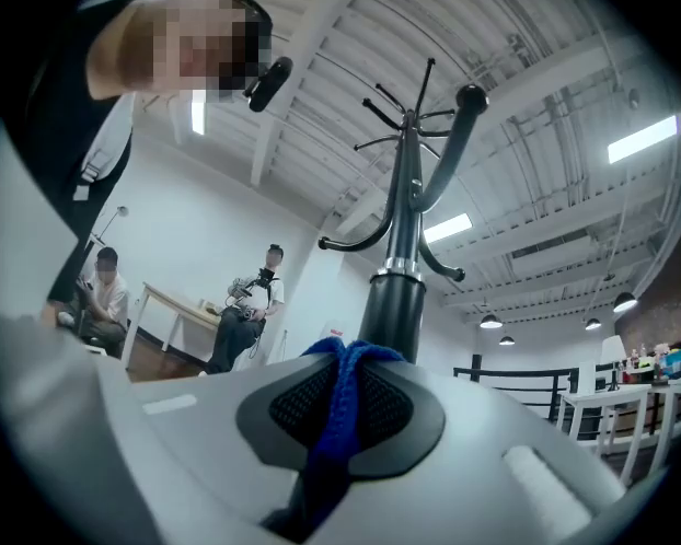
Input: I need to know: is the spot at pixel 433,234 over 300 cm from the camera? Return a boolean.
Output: false
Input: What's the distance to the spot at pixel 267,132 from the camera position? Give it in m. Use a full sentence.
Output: Relative to the camera, the spot at pixel 267,132 sits at a depth of 1.484 m.
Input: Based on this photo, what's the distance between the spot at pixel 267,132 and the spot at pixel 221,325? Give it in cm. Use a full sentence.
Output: The Euclidean distance from the spot at pixel 267,132 to the spot at pixel 221,325 measures 205.0 cm.
